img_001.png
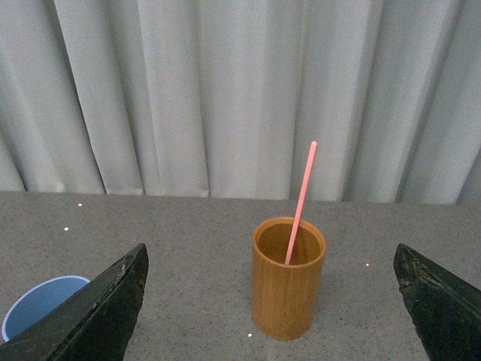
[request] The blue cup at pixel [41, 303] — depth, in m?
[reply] approximately 0.310 m
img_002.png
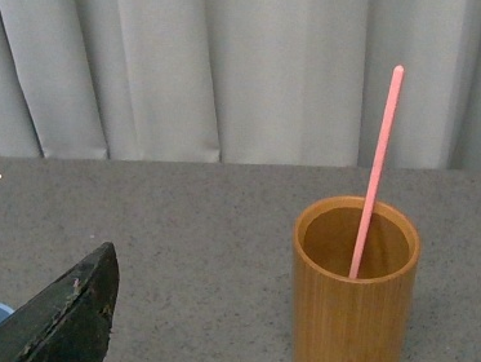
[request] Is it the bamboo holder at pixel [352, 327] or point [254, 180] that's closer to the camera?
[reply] the bamboo holder at pixel [352, 327]
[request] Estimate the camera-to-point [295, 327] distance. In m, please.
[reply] approximately 0.365 m
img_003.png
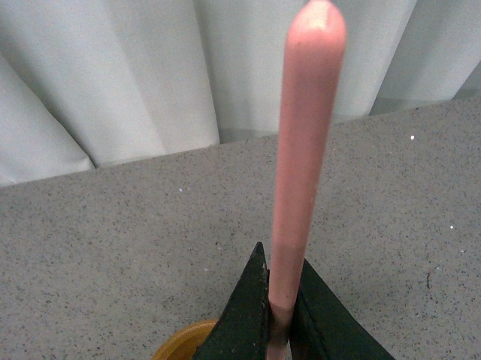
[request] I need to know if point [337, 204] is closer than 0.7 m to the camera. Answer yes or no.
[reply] yes
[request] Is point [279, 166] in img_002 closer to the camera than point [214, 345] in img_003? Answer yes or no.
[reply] no
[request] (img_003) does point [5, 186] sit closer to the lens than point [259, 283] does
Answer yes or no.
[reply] no
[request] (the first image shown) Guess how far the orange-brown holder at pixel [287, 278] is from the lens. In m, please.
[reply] approximately 0.308 m
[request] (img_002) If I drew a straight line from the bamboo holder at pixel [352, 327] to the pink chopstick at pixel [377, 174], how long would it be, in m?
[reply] approximately 0.101 m
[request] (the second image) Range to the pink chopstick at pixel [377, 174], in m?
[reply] approximately 0.345 m
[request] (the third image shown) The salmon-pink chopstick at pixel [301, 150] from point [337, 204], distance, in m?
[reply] approximately 0.307 m
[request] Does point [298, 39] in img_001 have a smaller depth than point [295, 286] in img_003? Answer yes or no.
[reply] no
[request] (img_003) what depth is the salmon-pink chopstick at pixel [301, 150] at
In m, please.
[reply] approximately 0.051 m
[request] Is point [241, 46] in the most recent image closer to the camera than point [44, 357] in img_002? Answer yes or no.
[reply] no
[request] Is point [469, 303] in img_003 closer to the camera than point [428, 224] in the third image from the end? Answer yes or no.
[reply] yes
